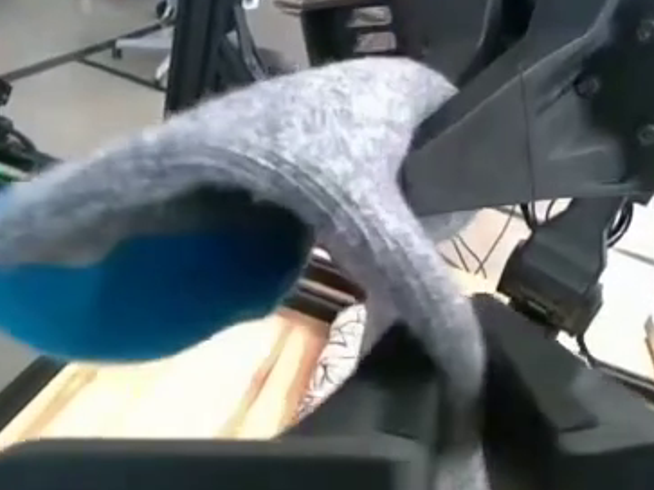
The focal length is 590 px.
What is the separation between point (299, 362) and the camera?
0.53 m

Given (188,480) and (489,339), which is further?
(489,339)

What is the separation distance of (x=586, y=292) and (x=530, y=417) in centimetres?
45.2

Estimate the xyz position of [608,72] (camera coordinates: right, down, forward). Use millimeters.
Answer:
(67, -41, 131)

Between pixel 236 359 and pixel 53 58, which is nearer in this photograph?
pixel 236 359

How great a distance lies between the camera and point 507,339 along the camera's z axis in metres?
0.09

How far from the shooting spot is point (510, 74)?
0.12m

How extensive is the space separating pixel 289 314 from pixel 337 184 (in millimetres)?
496

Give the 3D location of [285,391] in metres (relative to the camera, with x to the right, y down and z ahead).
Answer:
(-0.032, 0.121, 0.496)

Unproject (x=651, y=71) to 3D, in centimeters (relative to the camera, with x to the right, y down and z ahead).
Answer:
(7.6, -4.1, 12.6)

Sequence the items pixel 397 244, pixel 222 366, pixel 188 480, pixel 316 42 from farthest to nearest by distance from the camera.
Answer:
pixel 222 366
pixel 316 42
pixel 397 244
pixel 188 480

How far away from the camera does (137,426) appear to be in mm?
440

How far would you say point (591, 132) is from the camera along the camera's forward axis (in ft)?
0.44

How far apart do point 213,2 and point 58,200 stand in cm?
40.6

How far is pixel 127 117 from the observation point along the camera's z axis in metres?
2.64

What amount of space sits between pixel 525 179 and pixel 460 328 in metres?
0.05

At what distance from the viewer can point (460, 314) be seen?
83 millimetres

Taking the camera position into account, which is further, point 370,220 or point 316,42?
point 316,42

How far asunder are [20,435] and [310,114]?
1.324 feet

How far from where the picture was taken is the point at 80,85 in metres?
2.78

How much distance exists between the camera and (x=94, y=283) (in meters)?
0.11

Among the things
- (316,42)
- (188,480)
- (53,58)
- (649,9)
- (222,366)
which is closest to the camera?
(188,480)
